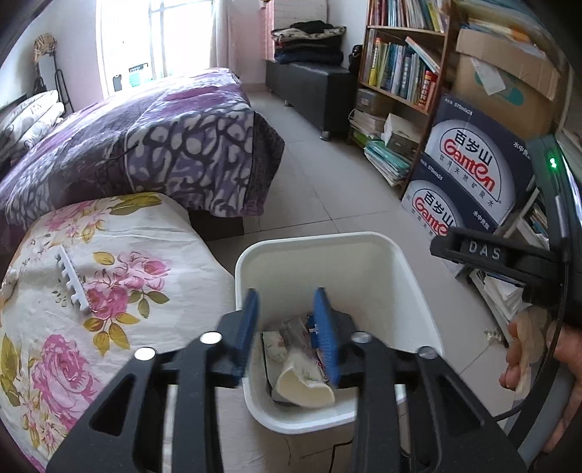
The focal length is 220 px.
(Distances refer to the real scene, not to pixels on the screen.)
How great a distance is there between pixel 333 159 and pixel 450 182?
567mm

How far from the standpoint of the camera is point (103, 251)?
0.26 metres

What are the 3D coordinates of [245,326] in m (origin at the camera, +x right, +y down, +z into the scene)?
(-0.016, 0.034, 0.084)

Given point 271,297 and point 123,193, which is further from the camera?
point 123,193

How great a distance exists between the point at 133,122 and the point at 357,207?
0.74 meters

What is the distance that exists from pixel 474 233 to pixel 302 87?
1.35 meters

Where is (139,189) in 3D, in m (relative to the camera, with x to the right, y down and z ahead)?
(-0.310, -0.110, 0.392)

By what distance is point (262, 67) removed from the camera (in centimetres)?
178.5

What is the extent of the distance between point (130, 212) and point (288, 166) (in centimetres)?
71.0

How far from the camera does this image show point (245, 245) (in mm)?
618

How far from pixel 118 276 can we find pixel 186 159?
25.9cm

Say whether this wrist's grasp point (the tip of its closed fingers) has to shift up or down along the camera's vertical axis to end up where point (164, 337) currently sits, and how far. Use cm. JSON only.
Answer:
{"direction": "down", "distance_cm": 6.7}

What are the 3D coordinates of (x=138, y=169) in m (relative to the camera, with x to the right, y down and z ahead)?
(-0.300, -0.144, 0.366)

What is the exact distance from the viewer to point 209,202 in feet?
1.43

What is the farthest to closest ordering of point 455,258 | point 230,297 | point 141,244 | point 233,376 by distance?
point 141,244 → point 230,297 → point 455,258 → point 233,376

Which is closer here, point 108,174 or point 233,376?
point 233,376

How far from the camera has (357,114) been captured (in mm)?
916

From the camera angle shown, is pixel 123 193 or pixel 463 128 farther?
pixel 463 128

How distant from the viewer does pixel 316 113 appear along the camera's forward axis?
1.05 metres

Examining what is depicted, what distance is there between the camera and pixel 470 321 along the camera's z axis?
0.47m

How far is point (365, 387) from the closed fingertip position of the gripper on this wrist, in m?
0.08

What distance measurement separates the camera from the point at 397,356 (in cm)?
6.8

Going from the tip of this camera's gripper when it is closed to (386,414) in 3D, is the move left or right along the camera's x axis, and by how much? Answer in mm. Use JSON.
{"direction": "right", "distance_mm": 26}

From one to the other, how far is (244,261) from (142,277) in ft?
0.45

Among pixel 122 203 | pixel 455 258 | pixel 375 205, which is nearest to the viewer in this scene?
pixel 455 258

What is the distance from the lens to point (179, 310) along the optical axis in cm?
21.9

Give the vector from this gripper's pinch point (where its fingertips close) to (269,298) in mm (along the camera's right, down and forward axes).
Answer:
(-27, 57, 218)
